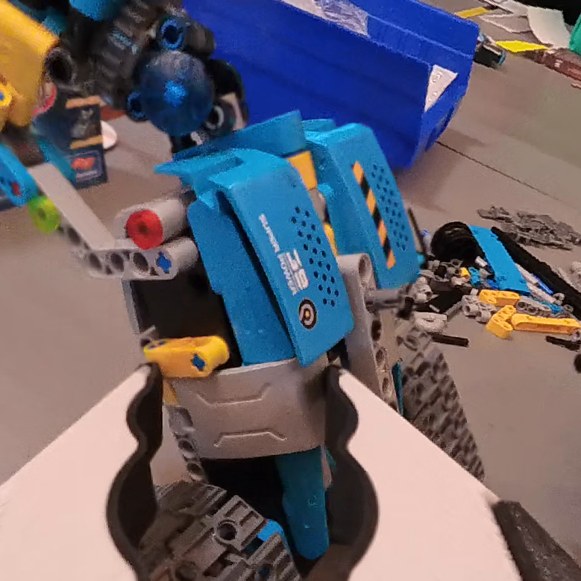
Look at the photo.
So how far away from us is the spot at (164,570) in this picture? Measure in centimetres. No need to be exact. 13 cm
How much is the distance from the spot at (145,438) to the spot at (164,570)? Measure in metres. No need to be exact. 0.05 m
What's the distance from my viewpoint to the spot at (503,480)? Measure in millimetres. 300 mm
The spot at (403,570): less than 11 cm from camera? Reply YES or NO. YES
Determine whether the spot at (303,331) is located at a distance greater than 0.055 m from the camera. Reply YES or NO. YES
